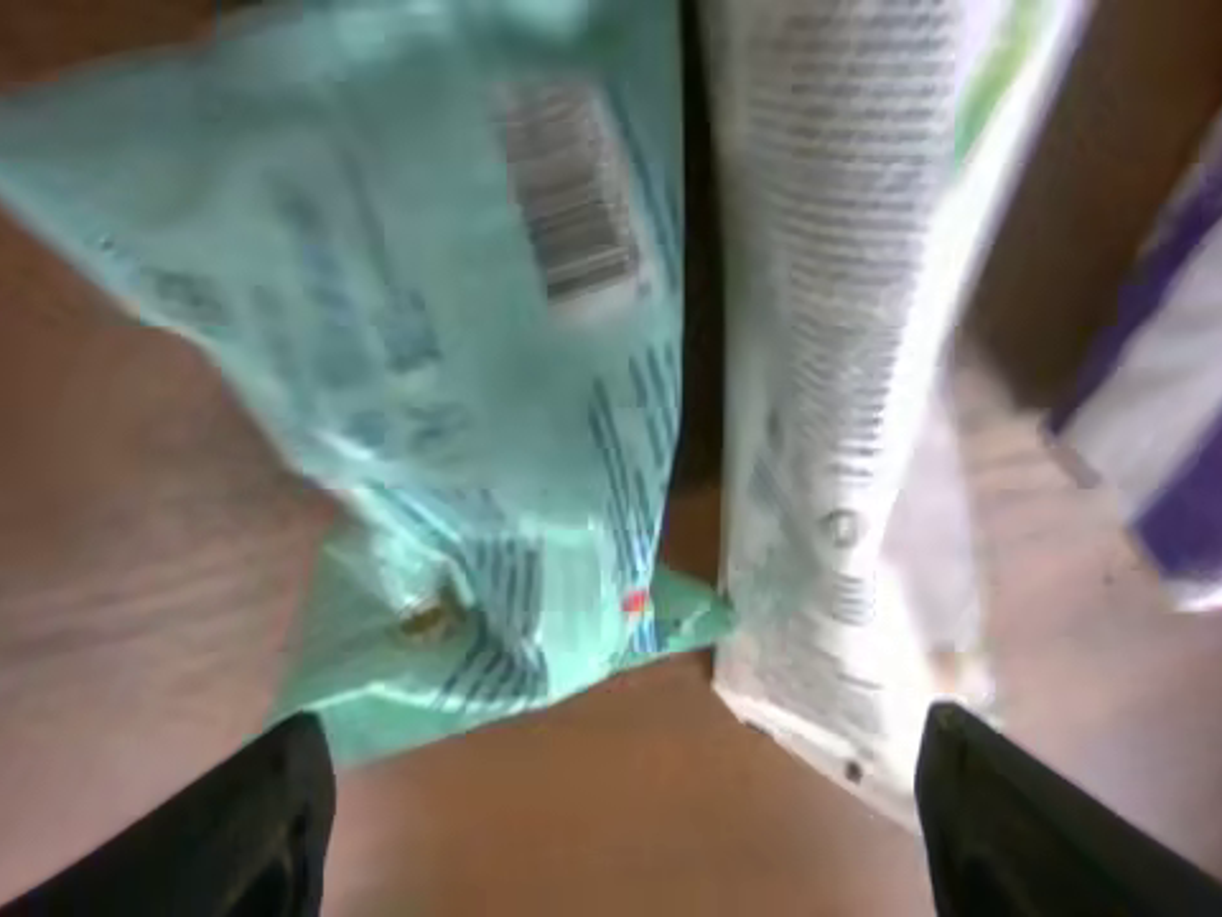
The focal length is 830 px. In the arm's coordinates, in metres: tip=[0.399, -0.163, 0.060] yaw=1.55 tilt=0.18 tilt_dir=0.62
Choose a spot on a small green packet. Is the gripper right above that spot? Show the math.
Small green packet: at (360, 187)
Spot straight below the gripper: (607, 593)
Offset right in the picture ≈ -0.026 m
Offset up in the picture ≈ 0.054 m
Picture right, in the arm's axes = (cos(yaw), sin(yaw)) = (cos(1.55), sin(1.55)) = (0.021, 1.000)
Picture up, in the arm's axes = (-sin(yaw), cos(yaw)) = (-1.000, 0.021)
Move = offset right · picture right + offset up · picture up = -0.026 · (0.021, 1.000) + 0.054 · (-1.000, 0.021) = (-0.055, -0.025) m
New position = tip + move = (0.399, -0.163) + (-0.055, -0.025) = (0.344, -0.188) m
Length of the move = √((-0.055)² + (-0.025)²) = 0.060 m
Lined up (within 0.02 m)? 0.060 ≥ 0.02, so no
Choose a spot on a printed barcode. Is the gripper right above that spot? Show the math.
Printed barcode: at (558, 138)
Spot straight below the gripper: (607, 593)
Offset right in the picture ≈ -0.004 m
Offset up in the picture ≈ 0.058 m
Picture right, in the arm's axes = (cos(yaw), sin(yaw)) = (cos(1.55), sin(1.55)) = (0.021, 1.000)
Picture up, in the arm's axes = (-sin(yaw), cos(yaw)) = (-1.000, 0.021)
Move = offset right · picture right + offset up · picture up = -0.004 · (0.021, 1.000) + 0.058 · (-1.000, 0.021) = (-0.058, -0.003) m
New position = tip + move = (0.399, -0.163) + (-0.058, -0.003) = (0.341, -0.166) m
Length of the move = √((-0.058)² + (-0.003)²) = 0.058 m
Lined up (within 0.02 m)? 0.058 ≥ 0.02, so no
